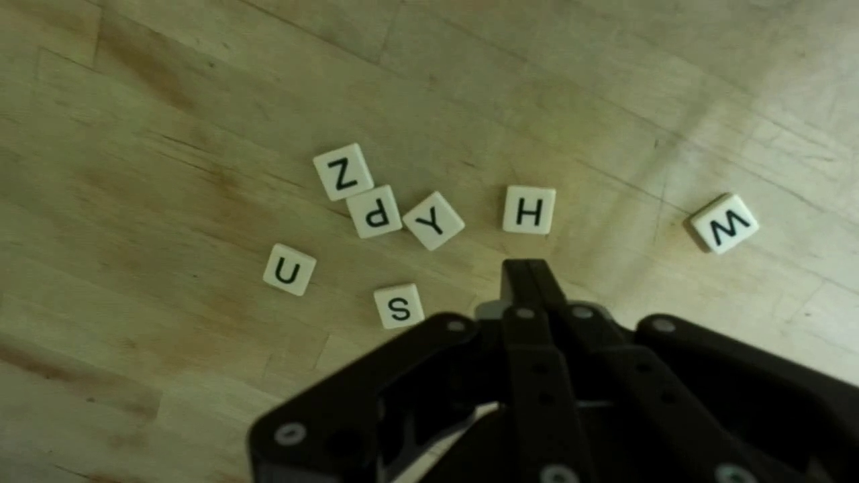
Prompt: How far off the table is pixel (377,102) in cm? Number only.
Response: 0.0

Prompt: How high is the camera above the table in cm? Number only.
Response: 18.9

